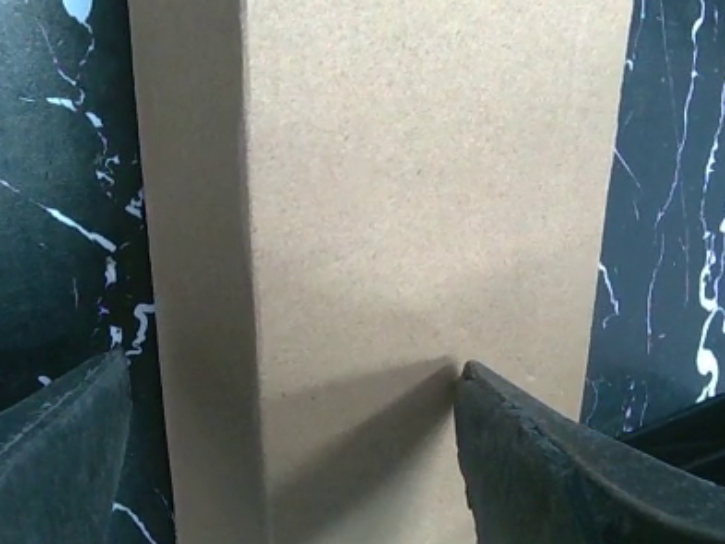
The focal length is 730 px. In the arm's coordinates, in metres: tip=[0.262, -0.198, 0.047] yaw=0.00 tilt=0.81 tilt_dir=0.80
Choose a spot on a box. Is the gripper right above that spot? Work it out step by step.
Box: pixel (380, 21)
Where the gripper would land: (287, 375)
Gap right in the image ≈ 0.004 m
Gap up in the image ≈ 0.068 m
Image right, in the arm's axes = (cos(yaw), sin(yaw)) = (cos(0.00), sin(0.00)) = (1.000, 0.000)
Image up, in the arm's axes = (-sin(yaw), cos(yaw)) = (0.000, 1.000)
Move = gap right × image right + gap up × image up = 0.004 × (1.000, 0.000) + 0.068 × (0.000, 1.000) = (0.004, 0.068) m
Target = tip + move = (0.262, -0.198) + (0.004, 0.068) = (0.266, -0.130) m
Length of the move = √(0.004² + 0.068²) = 0.068 m
Lined up (within 0.02 m)? 0.068 ≥ 0.02, so no
